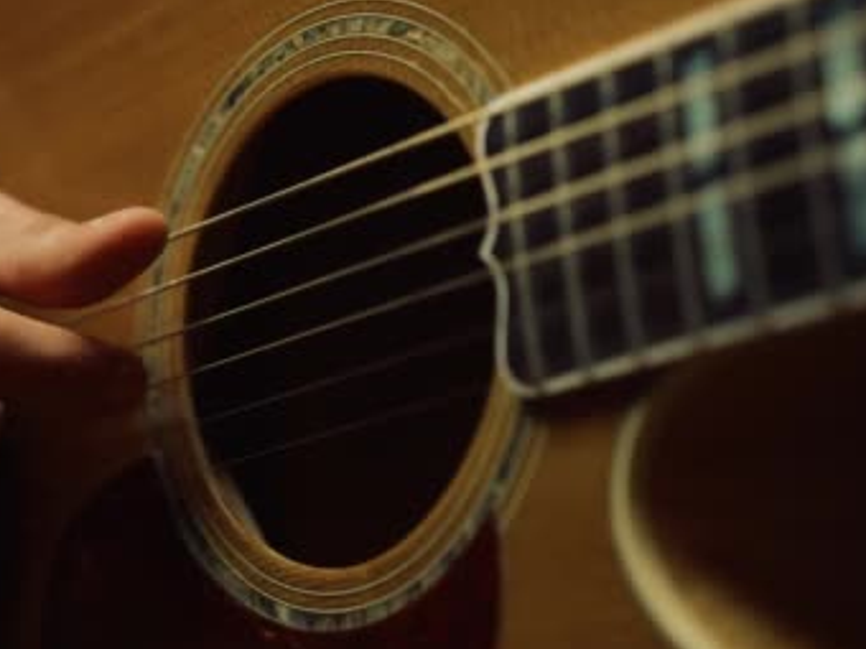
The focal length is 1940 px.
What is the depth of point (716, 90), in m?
0.314
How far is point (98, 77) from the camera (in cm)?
45.6
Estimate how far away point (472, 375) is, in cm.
42.3
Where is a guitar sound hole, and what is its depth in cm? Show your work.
Location: (324, 332)
Endpoints: (329, 566), (355, 77)
Apparent size = √((355 - 329)² + (566 - 77)²) = 490 px
Physical size ≈ 11.1 cm
Distance = focal length × physical size / apparent size = 1940 × 11.1 / 490 = 43.9 cm
